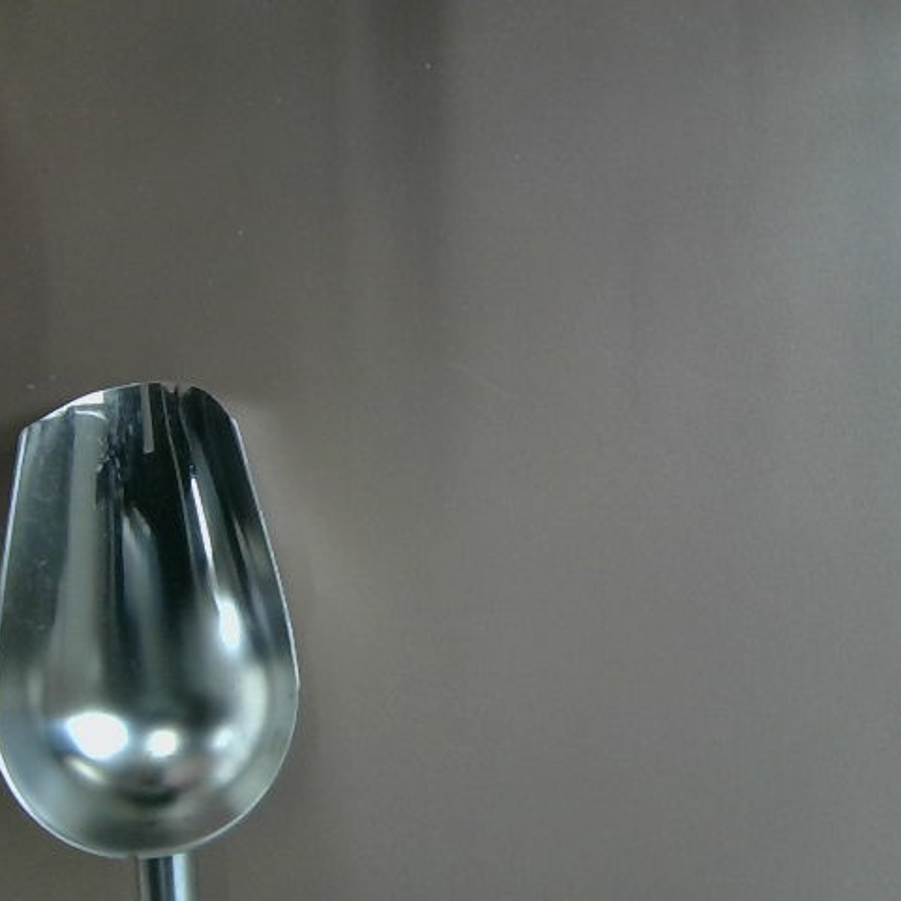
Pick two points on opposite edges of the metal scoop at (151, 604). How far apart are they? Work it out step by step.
Physical size ≈ 14.8 cm
Opposite edges: (127, 854), (173, 387)
Size in the image = √((173 − 127)² + (854 − 387)²) = 469 px
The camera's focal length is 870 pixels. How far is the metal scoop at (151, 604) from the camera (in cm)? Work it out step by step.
Distance = focal length × physical size ÷ size in the image = 870 × 14.8 ÷ 469 = 27.5 cm
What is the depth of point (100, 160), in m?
0.287
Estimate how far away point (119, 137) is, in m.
0.287
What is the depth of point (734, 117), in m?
0.290
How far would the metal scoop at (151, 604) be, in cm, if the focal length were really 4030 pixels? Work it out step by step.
Distance = focal length × physical size ÷ size in the image = 4030 × 14.8 ÷ 469 = 127.2 cm
